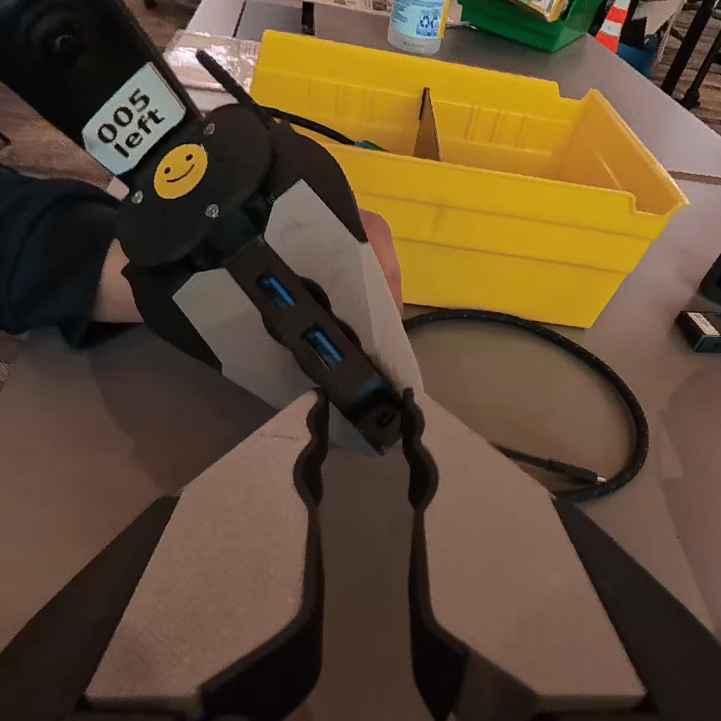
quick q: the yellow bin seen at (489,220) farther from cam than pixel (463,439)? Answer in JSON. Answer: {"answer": true}
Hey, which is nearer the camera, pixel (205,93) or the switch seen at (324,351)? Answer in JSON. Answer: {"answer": "switch seen at (324,351)"}
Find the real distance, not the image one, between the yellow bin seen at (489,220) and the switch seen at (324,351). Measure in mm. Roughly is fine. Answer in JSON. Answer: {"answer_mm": 224}
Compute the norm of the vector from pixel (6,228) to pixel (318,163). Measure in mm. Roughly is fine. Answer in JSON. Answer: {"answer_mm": 194}
